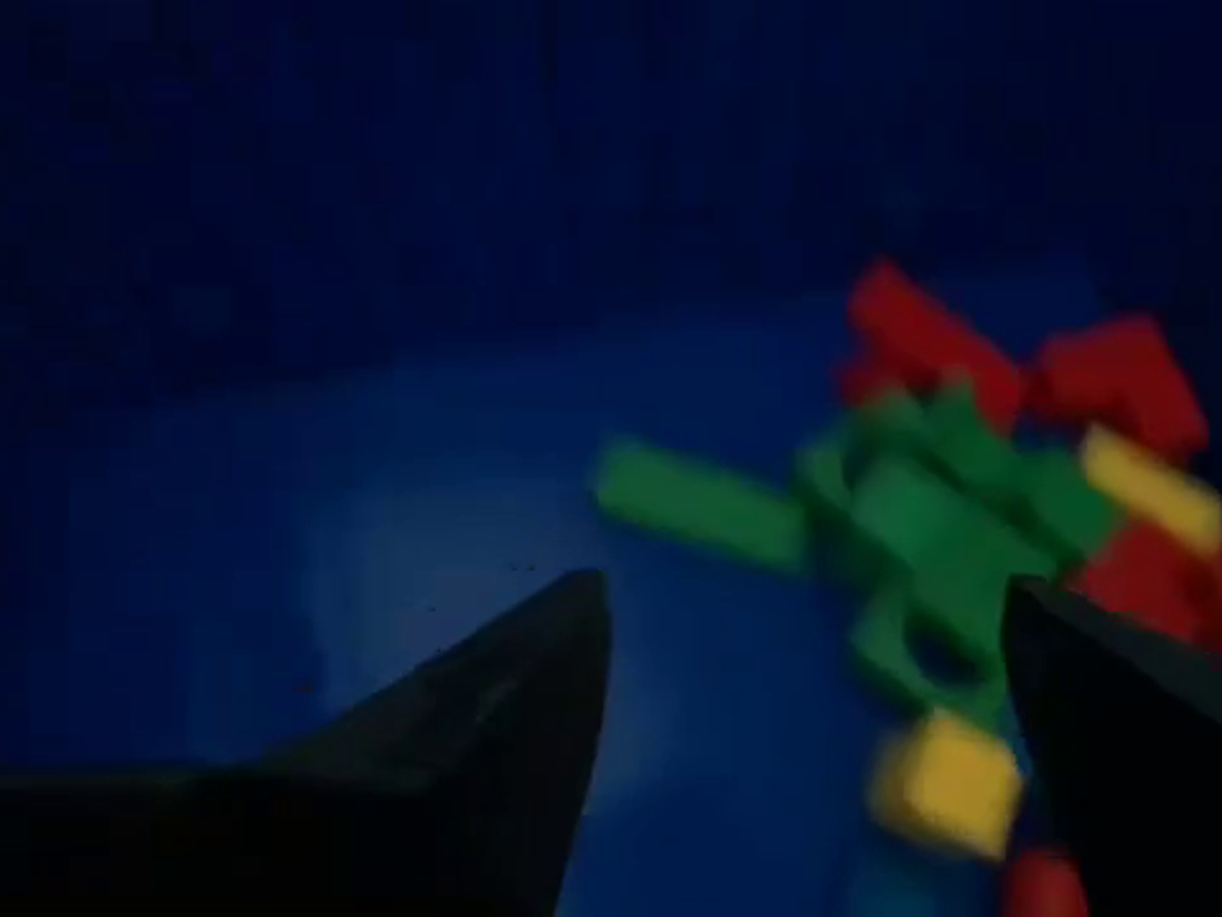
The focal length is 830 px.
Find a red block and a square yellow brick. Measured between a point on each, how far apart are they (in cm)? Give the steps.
Red block: at (1108, 378), depth: about 38.0 cm
Square yellow brick: at (1136, 480), depth: about 36.0 cm
Offset in the image plane: about 4.7 cm
Depth offset = 38.0 - 36.0 = 2.0 cm
Straight-line distance = sqrt(offset in the image plane^2 + depth offset^2) = sqrt(4.7^2 + 2.0^2) = 5.1 cm
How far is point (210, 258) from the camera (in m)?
0.286
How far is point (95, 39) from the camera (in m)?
0.216
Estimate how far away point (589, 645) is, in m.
0.096
